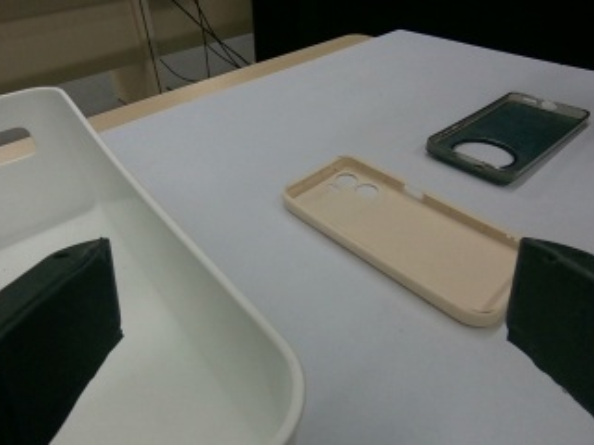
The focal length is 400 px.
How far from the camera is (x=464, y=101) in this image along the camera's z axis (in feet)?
1.462

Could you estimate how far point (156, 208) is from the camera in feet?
0.524

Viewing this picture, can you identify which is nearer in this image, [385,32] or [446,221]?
[446,221]

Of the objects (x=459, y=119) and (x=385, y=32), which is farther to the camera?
(x=385, y=32)

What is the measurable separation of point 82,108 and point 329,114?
6.599ft

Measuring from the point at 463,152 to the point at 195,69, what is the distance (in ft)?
6.135

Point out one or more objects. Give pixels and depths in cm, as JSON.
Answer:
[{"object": "bin", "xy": [26, 186], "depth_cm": 27.2}, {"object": "beige case", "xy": [405, 238], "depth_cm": 27.6}]

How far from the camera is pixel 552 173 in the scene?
0.340 m

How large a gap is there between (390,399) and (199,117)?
34.6 centimetres

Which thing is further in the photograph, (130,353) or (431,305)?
(431,305)

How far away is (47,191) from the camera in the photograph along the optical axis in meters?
0.281

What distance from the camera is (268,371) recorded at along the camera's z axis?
0.129 metres

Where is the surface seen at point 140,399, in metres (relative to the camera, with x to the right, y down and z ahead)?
(-0.075, 0.085, 0.189)

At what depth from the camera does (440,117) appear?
0.418 meters

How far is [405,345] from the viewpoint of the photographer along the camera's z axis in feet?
0.698

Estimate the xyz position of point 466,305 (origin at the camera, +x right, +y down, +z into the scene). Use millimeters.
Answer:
(96, 47, 232)

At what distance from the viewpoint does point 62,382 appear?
0.219 ft

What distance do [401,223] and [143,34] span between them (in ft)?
5.240
